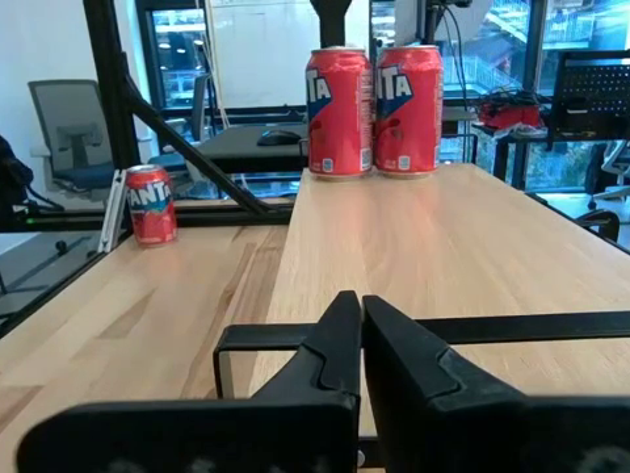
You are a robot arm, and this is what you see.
horizontal and vertical end effector correction for the red canned beverage located at x=408, y=74:
Right by 6 cm / up by 6 cm.
gripper advance to level with the red canned beverage located at x=408, y=74:
32 cm.
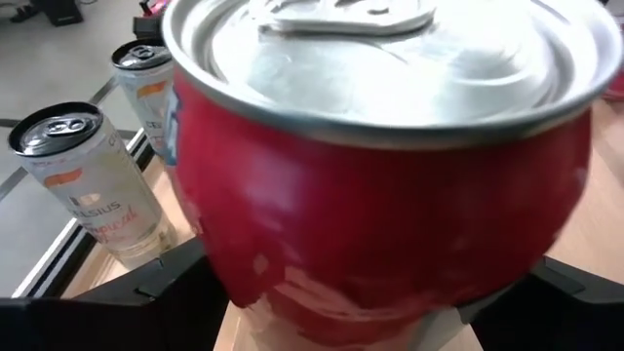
horizontal and vertical end effector correction for the red can located at x=384, y=145:
Right by 0 cm / up by 4 cm.
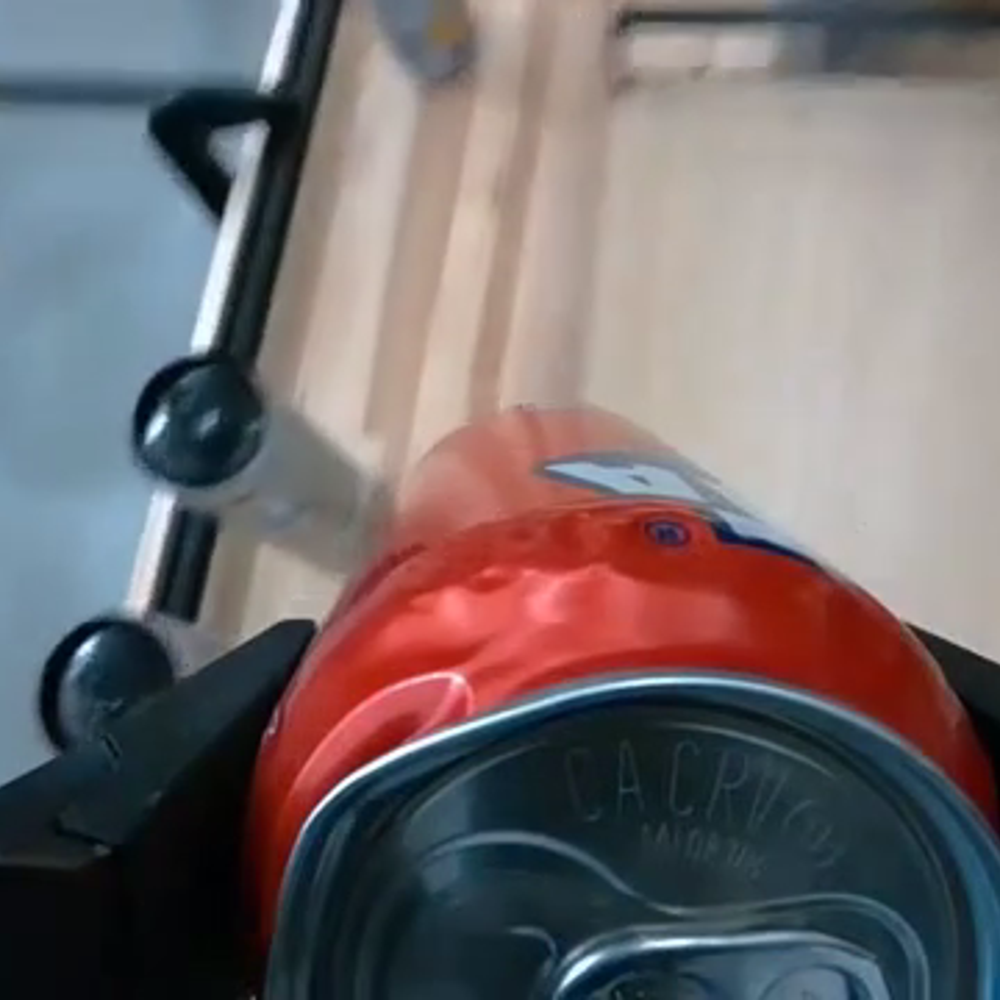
horizontal and vertical end effector correction for the red can:
Left by 0 cm / up by 3 cm.
